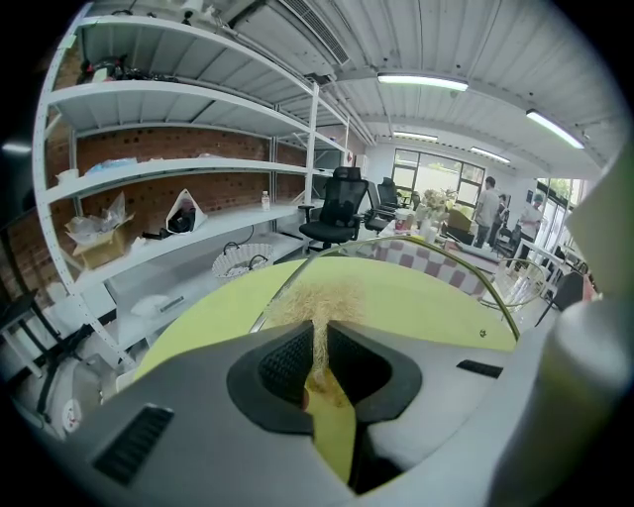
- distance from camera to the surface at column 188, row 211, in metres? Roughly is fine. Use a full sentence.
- The range from the camera to the surface at column 188, row 211 is 0.79 metres.
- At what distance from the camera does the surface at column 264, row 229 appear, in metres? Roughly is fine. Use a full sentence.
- The distance from the camera to the surface at column 264, row 229 is 1.98 metres.
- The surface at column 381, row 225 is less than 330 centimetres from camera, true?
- yes
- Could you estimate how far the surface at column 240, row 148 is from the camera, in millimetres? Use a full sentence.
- From where the picture was taken, the surface at column 240, row 148 is about 1362 millimetres away.
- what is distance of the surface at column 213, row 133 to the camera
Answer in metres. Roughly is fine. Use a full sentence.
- Seen from the camera, the surface at column 213, row 133 lies at a depth of 1.05 metres.
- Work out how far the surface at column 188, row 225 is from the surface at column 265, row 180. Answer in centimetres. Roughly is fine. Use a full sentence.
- The surface at column 265, row 180 lies at a distance from the surface at column 188, row 225 of about 133 centimetres.
